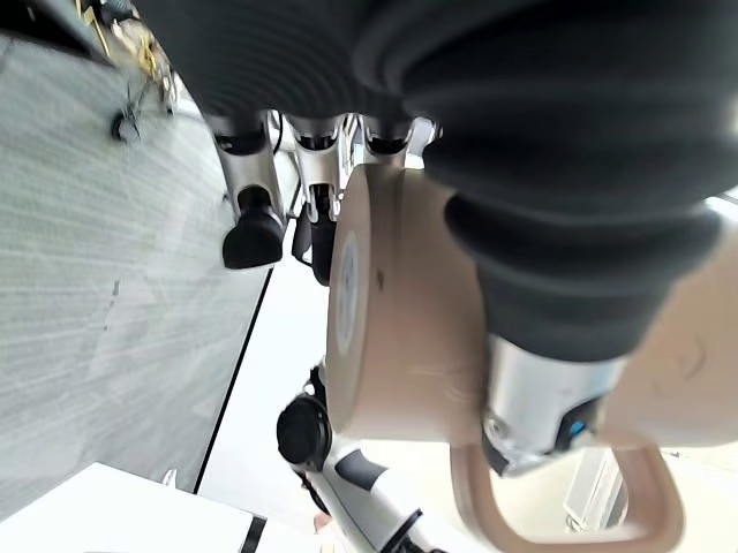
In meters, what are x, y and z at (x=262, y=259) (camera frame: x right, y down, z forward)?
(-0.041, -0.013, 0.128)

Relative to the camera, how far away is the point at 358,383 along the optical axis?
0.279 feet

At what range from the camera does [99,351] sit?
4.491ft

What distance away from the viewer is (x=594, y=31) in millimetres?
39

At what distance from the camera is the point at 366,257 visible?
0.085 metres

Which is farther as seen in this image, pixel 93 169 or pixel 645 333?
pixel 93 169

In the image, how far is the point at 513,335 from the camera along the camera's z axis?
0.066 meters

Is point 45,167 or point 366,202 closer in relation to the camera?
point 366,202

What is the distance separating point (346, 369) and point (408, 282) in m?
0.032

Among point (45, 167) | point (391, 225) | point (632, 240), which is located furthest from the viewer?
point (45, 167)

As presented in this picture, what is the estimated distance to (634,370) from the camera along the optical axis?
90 millimetres

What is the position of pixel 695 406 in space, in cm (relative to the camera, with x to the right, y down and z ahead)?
(8.3, 2.8, 9.2)

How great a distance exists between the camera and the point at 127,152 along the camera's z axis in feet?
3.864

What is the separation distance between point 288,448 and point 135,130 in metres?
1.255

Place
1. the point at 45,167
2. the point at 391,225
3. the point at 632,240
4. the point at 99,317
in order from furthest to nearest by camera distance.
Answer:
the point at 99,317 → the point at 45,167 → the point at 391,225 → the point at 632,240

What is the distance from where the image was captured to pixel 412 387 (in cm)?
8.5

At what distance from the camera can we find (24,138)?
2.772 ft

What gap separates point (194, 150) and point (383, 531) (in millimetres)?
1674

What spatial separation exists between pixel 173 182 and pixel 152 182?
13.6 cm

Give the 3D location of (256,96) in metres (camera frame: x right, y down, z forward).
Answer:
(-0.026, -0.044, 0.079)

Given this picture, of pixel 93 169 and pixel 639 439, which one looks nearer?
pixel 639 439

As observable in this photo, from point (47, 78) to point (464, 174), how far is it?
1.231 metres

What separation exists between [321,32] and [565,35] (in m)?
0.037
